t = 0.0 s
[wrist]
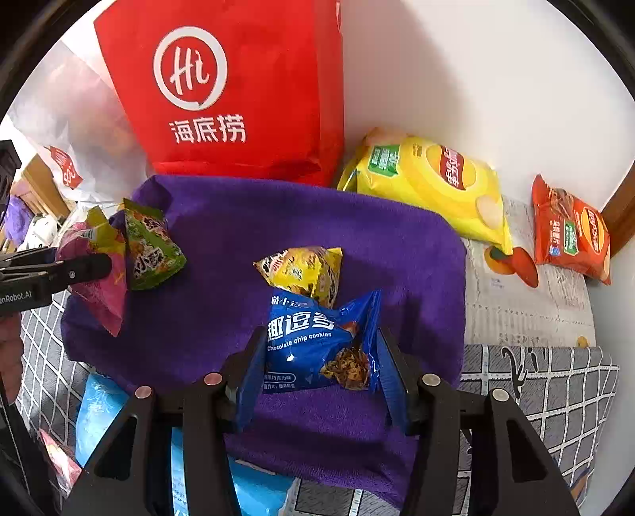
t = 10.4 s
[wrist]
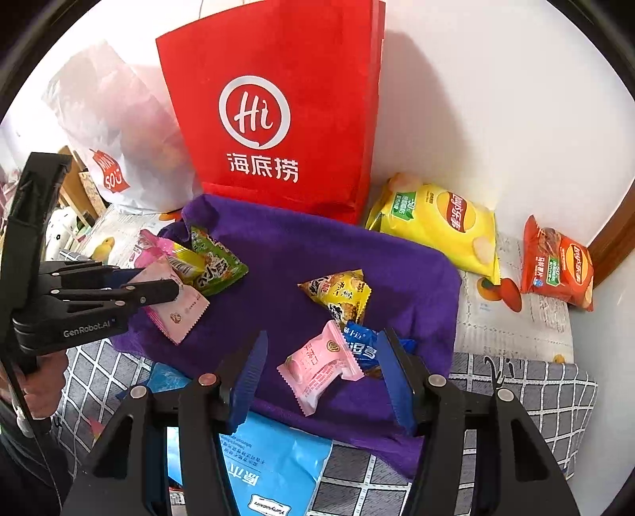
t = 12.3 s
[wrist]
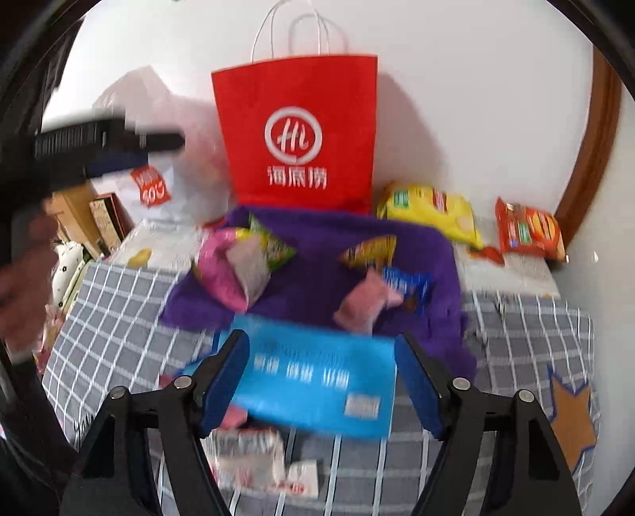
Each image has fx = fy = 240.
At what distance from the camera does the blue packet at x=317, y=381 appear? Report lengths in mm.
~173 millimetres

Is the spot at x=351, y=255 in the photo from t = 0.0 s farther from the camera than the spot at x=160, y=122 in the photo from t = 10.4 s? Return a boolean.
false

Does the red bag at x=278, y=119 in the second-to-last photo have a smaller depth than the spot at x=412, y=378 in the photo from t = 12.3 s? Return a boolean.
false

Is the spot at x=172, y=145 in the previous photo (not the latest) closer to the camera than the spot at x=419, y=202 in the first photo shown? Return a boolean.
false

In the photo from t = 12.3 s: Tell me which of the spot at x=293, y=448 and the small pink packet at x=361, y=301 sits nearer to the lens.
the spot at x=293, y=448

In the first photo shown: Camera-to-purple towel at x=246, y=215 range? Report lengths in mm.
~224 millimetres

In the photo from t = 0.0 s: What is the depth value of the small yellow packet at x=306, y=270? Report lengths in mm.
~140 millimetres

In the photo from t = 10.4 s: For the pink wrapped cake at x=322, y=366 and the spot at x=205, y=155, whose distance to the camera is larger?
the spot at x=205, y=155

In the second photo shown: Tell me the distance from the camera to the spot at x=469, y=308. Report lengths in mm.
~245 millimetres

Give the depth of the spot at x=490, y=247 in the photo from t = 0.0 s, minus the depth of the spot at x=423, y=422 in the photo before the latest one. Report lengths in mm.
153 millimetres

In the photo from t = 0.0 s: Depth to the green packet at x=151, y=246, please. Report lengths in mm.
~169 millimetres

